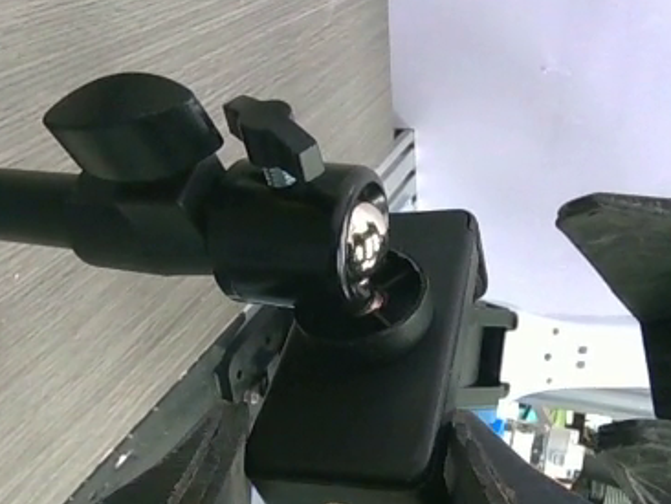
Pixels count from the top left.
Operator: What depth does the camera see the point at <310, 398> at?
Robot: 0.133 metres.
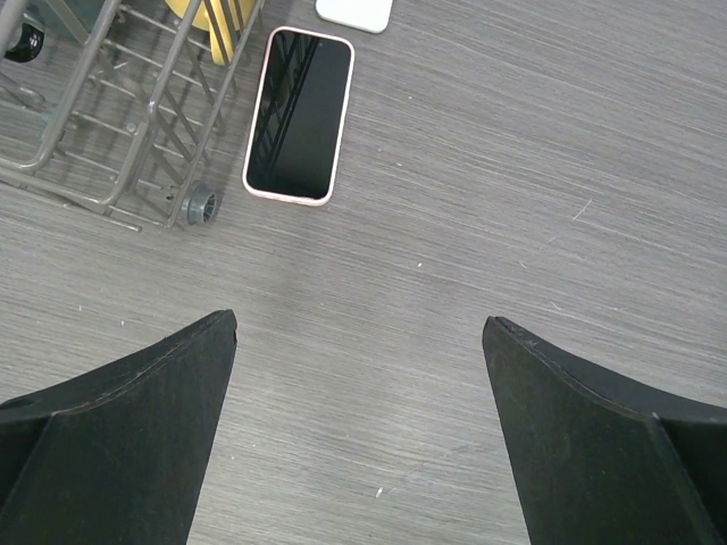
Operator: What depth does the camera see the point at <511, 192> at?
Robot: 0.407 metres.
